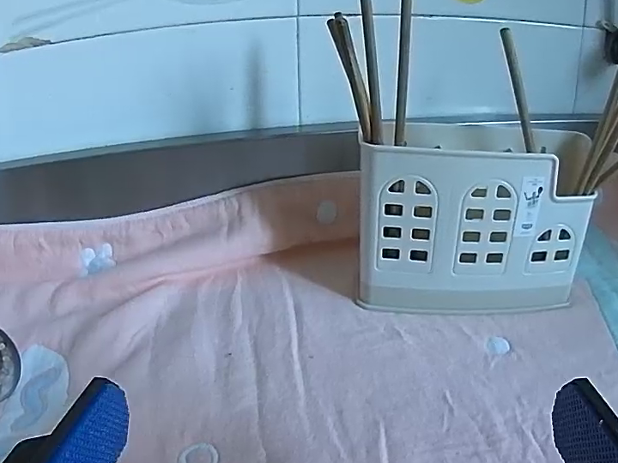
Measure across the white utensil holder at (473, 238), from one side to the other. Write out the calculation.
Real span ≈ 15.6 cm
Opposite edges: (477, 311), (479, 125)
Span in pixels = sqrt((479 - 477)^2 + (311 - 125)^2) = 186 px
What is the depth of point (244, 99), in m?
0.484
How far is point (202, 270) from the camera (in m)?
0.471
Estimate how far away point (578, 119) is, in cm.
57.6
